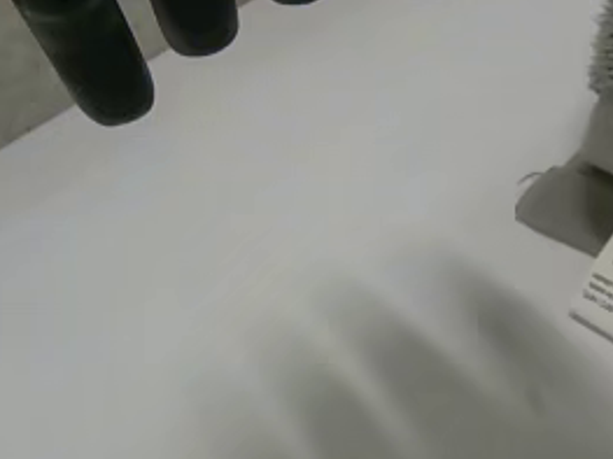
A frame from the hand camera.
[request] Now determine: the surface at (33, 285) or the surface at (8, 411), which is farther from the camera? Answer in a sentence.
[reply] The surface at (33, 285) is the farther one.
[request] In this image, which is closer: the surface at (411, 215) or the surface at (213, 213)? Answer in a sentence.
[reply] The surface at (411, 215) is closest.
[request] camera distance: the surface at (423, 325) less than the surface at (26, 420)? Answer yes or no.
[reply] Yes.
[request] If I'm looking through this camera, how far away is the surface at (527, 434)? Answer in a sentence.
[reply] It's roughly 0.273 m from the lens.
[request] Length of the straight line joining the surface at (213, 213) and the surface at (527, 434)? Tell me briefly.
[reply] ~0.230 m
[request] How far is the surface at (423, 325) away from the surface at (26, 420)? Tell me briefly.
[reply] About 0.176 m.
